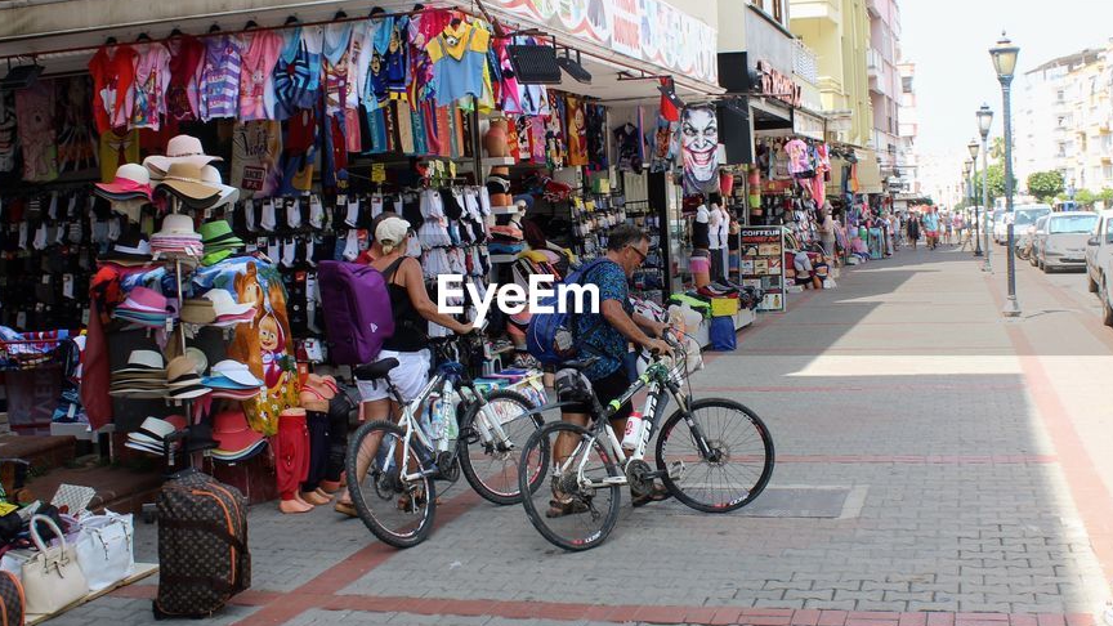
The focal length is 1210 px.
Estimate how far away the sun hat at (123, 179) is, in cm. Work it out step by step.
Edges: (95, 185), (151, 181)
Physical span ≈ 34.5 cm
Span in pixels = √((151 - 95)² + (185 - 181)²) = 56 px
Depth = focal length × physical span / span in pixels = 1210 × 34.5 / 56 = 745.4 cm
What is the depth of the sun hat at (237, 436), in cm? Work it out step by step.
Edges: (236, 405), (236, 461)
Physical span ≈ 35.1 cm
Span in pixels = 461 - 405 = 56 px
Depth = focal length × physical span / span in pixels = 1210 × 35.1 / 56 = 758.4 cm
